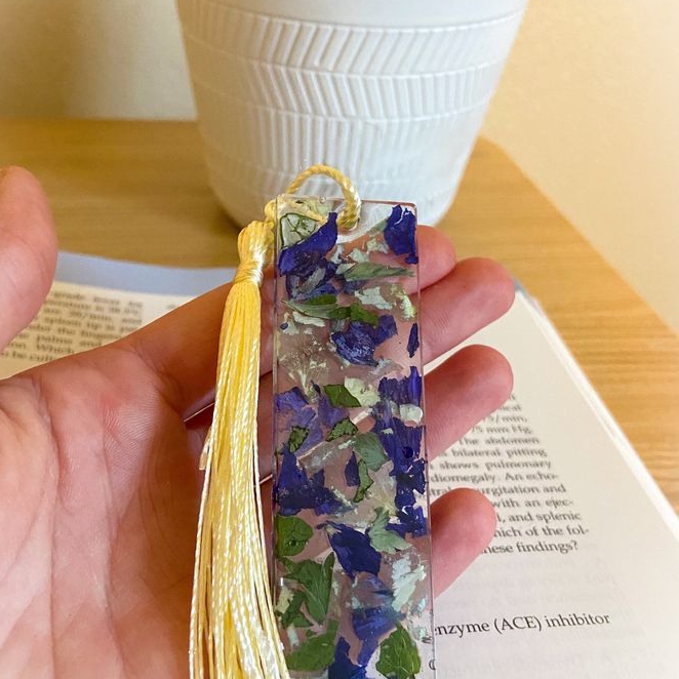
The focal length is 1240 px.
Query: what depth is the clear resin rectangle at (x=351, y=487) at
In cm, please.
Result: 30.5 cm.
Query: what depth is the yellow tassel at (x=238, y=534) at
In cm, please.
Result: 29.4 cm.
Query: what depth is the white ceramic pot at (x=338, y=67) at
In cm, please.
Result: 37.0 cm.
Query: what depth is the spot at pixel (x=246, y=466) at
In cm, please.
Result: 30.4 cm.
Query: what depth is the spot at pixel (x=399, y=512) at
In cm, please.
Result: 30.4 cm.
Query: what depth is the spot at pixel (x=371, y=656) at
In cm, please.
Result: 28.9 cm.
